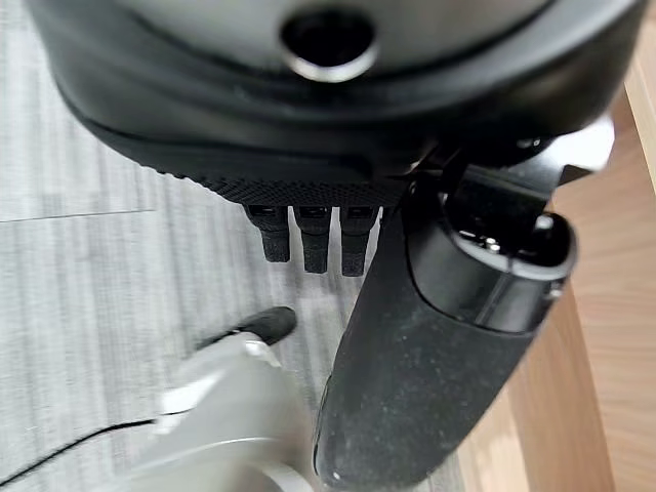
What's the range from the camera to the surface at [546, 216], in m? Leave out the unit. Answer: 0.061
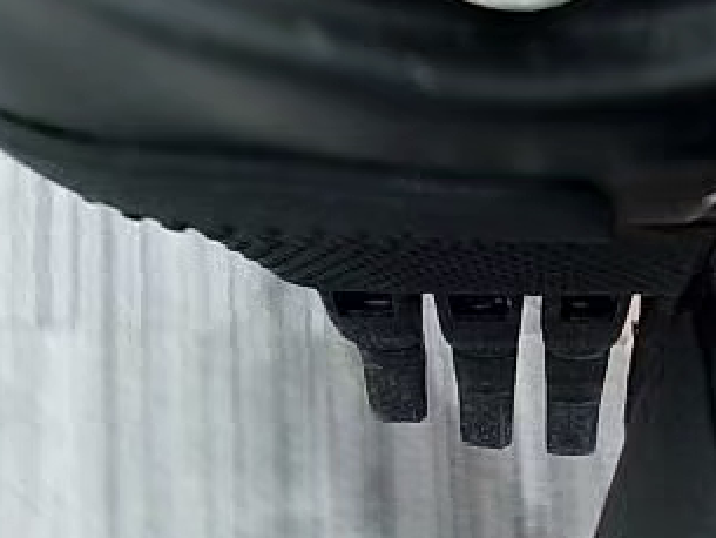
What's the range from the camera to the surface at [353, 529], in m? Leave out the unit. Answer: 0.645
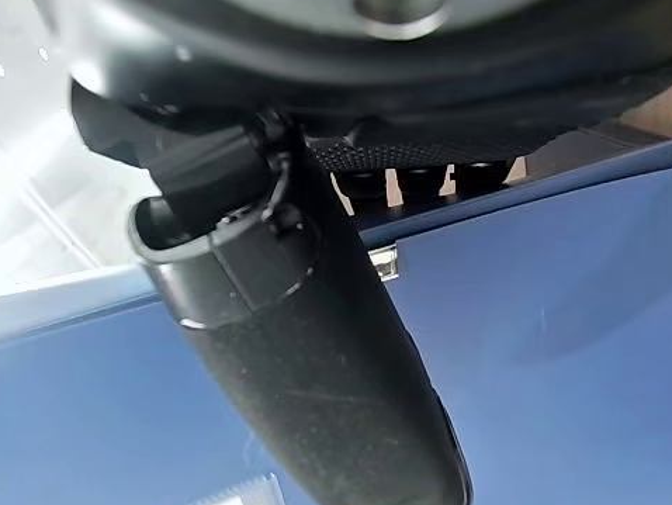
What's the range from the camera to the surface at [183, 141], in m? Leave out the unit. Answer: 0.063
